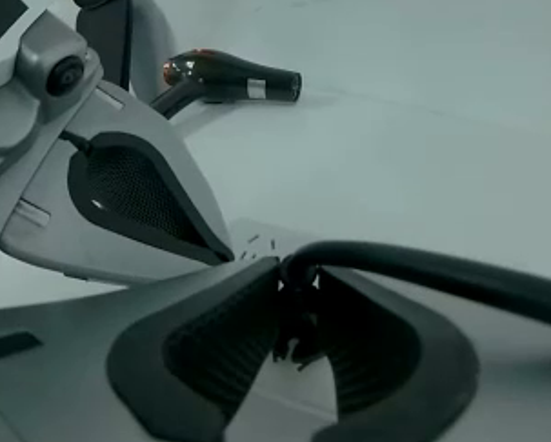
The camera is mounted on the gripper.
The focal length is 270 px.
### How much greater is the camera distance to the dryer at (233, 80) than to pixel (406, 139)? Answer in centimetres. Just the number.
9.1

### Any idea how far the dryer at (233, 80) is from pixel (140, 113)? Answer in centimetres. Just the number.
28.5

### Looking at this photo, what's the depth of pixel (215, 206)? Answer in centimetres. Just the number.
15.1

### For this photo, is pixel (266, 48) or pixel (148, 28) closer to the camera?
pixel (266, 48)

